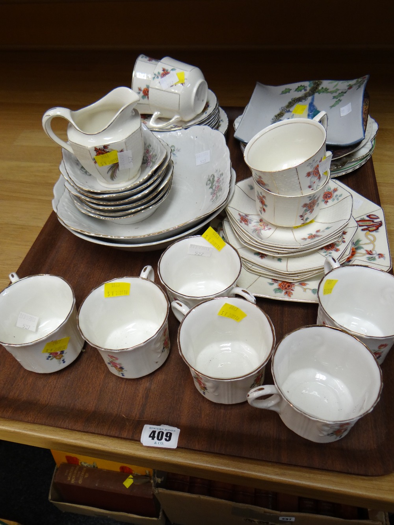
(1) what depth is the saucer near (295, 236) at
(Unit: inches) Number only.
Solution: 24
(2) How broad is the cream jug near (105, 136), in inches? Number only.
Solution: 4
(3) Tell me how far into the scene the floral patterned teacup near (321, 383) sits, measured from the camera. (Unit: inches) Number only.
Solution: 21
